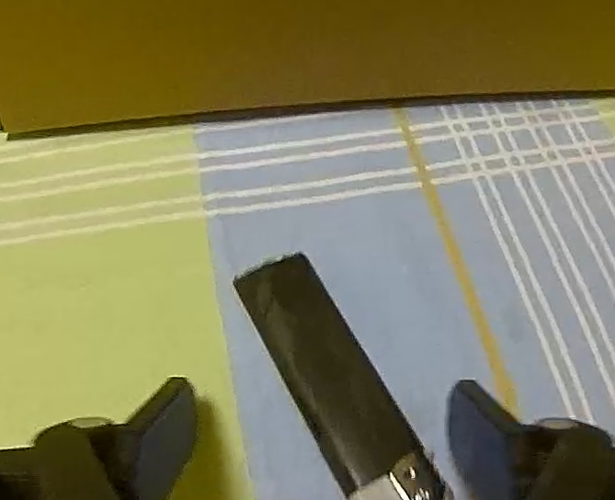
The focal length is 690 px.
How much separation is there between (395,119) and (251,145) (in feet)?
0.17

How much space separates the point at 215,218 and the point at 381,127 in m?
0.07

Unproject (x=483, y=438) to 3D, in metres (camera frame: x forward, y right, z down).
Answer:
(0.123, 0.033, 0.036)

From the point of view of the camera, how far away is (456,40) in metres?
0.21

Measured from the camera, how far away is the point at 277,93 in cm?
22.3

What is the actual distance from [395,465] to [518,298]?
0.217 ft

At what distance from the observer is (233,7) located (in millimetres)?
189

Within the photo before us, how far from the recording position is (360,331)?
19.1 cm

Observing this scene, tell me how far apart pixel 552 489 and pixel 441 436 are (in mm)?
95

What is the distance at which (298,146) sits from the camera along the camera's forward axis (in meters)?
0.23

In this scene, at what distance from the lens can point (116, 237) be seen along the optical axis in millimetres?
205

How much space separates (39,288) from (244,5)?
4.06 inches

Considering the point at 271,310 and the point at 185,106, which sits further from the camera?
the point at 185,106

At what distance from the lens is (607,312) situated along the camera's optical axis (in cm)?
19.3

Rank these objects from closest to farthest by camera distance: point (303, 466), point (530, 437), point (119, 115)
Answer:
point (530, 437), point (303, 466), point (119, 115)

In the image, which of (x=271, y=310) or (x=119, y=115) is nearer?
(x=271, y=310)

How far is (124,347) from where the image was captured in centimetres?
18.6

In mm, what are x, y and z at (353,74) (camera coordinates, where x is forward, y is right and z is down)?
(219, 15, -57)

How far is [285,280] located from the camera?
0.19m

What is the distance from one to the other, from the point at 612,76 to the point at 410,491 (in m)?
0.17

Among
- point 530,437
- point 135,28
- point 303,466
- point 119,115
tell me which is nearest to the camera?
point 530,437

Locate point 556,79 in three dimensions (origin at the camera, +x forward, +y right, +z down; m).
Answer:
(0.231, 0.089, -0.061)
